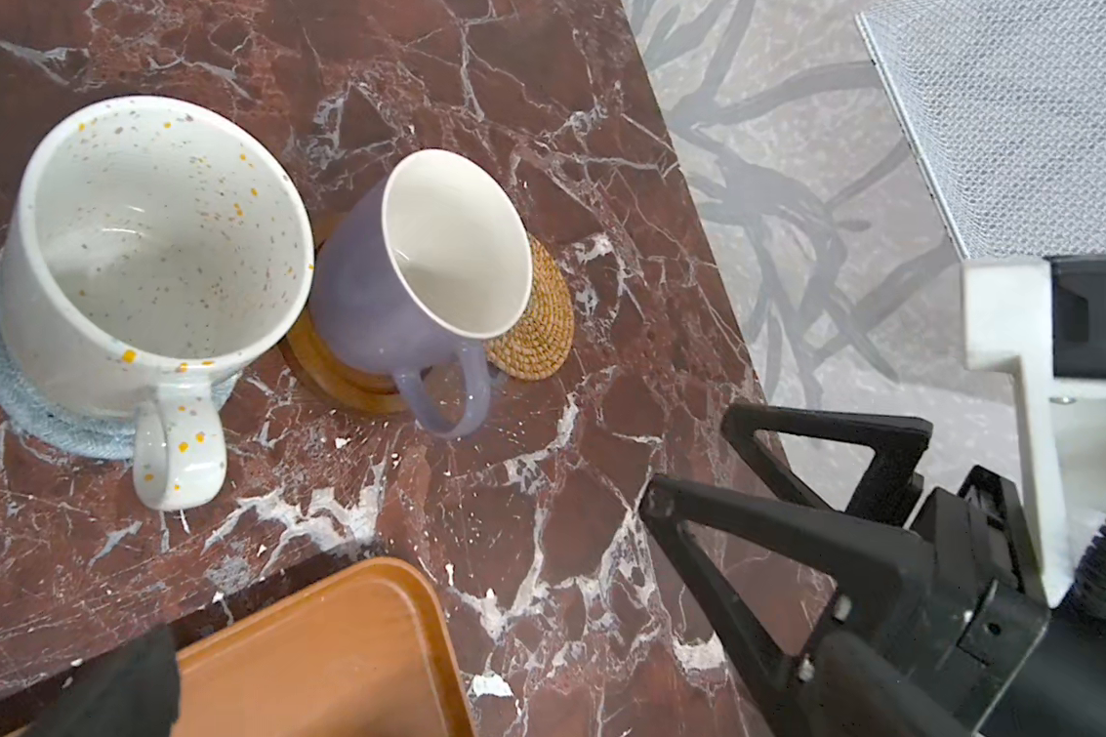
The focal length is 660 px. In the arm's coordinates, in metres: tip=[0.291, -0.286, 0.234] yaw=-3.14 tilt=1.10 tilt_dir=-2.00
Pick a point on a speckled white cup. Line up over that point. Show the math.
Speckled white cup: at (159, 242)
Going straight down, the gripper lands at: (107, 674)
Error right in the picture ≈ -0.022 m (as if seen from straight overhead; perspective puts the point's pixel right of the landing spot)
Error up in the picture ≈ 0.160 m
Picture right, in the arm's axes = (cos(yaw), sin(yaw)) = (cos(-3.14), sin(-3.14)) = (-1.000, -0.002)
Picture up, in the arm's axes = (-sin(yaw), cos(yaw)) = (0.002, -1.000)
Move = error right × picture right + error up × picture up = -0.022 × (-1.000, -0.002) + 0.160 × (0.002, -1.000) = (0.022, -0.160) m
Target = tip + move = (0.291, -0.286) + (0.022, -0.160) = (0.313, -0.446) m
Distance to move = √(0.022² + (-0.160)²) = 0.162 m
Lined up to begin with (within 0.02 m)? 0.162 ≥ 0.02, so no
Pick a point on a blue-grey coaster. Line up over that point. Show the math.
Blue-grey coaster: at (95, 437)
Going straight down, the gripper lands at: (107, 674)
Error right in the picture ≈ -0.025 m
Error up in the picture ≈ 0.079 m
Picture right, in the arm's axes = (cos(yaw), sin(yaw)) = (cos(-3.14), sin(-3.14)) = (-1.000, -0.002)
Picture up, in the arm's axes = (-sin(yaw), cos(yaw)) = (0.002, -1.000)
Move = error right × picture right + error up × picture up = -0.025 × (-1.000, -0.002) + 0.079 × (0.002, -1.000) = (0.025, -0.079) m
Target = tip + move = (0.291, -0.286) + (0.025, -0.079) = (0.316, -0.365) m
Distance to move = √(0.025² + (-0.079)²) = 0.083 m
Lined up to begin with (within 0.02 m)? 0.083 ≥ 0.02, so no
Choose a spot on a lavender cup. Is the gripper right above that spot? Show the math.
Lavender cup: at (427, 266)
Going straight down, the gripper lands at: (107, 674)
Error right in the picture ≈ 0.112 m
Error up in the picture ≈ 0.191 m
Picture right, in the arm's axes = (cos(yaw), sin(yaw)) = (cos(-3.14), sin(-3.14)) = (-1.000, -0.002)
Picture up, in the arm's axes = (-sin(yaw), cos(yaw)) = (0.002, -1.000)
Move = error right × picture right + error up × picture up = 0.112 × (-1.000, -0.002) + 0.191 × (0.002, -1.000) = (-0.112, -0.191) m
Target = tip + move = (0.291, -0.286) + (-0.112, -0.191) = (0.179, -0.477) m
Distance to move = √((-0.112)² + (-0.191)²) = 0.221 m
Lined up (within 0.02 m)? 0.221 ≥ 0.02, so no
